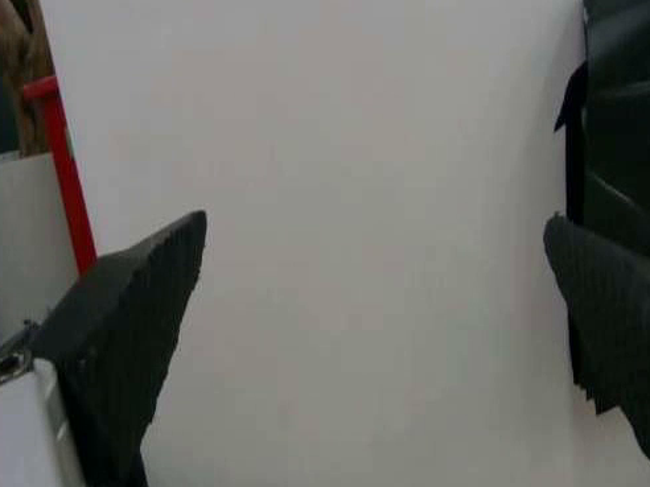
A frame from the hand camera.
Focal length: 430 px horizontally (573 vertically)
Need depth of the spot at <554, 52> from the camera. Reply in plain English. The z-distance from the camera to the spot at <554, 52> is 45.1 centimeters.
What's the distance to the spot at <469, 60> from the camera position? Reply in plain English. Relative to the camera, the spot at <469, 60> sits at a depth of 46.8 centimeters.
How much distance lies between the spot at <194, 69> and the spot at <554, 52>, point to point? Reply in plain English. The 3D distance between the spot at <194, 69> and the spot at <554, 52> comes to 41.4 centimeters.
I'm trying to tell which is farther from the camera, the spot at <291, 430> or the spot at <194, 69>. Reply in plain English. Looking at the spot at <291, 430> and the spot at <194, 69>, the one further back is the spot at <291, 430>.
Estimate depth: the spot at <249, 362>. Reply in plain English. The estimated depth of the spot at <249, 362> from the camera is 60.3 centimeters.
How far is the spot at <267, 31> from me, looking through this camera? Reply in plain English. The camera depth at the spot at <267, 31> is 50.0 centimeters.
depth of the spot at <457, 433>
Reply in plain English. The z-distance from the camera to the spot at <457, 433> is 57.3 centimeters.
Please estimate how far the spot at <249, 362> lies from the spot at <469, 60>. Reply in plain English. Between the spot at <249, 362> and the spot at <469, 60>, the distance is 40.7 centimeters.
